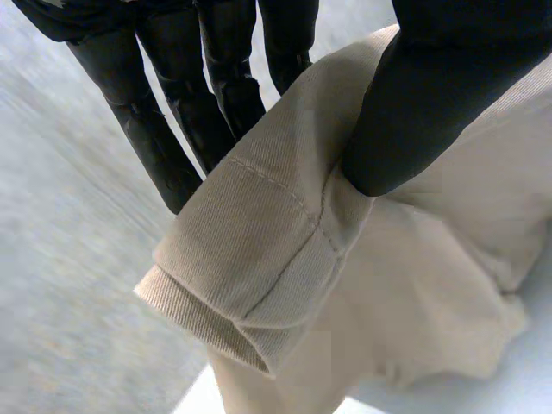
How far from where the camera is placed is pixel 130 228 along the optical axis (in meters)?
0.605

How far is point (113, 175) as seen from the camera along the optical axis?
1.974 ft

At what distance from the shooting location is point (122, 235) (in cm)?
59.7

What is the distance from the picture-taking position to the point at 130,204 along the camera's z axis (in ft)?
2.001

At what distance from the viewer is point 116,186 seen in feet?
1.972

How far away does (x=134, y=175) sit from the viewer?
619mm

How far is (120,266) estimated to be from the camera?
58.7cm

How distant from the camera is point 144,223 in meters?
0.617

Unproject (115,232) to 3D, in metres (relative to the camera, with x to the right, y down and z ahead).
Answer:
(-0.284, 0.040, 0.592)

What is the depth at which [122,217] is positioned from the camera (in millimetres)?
601

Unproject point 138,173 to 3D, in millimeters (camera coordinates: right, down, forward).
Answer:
(-255, -67, 623)
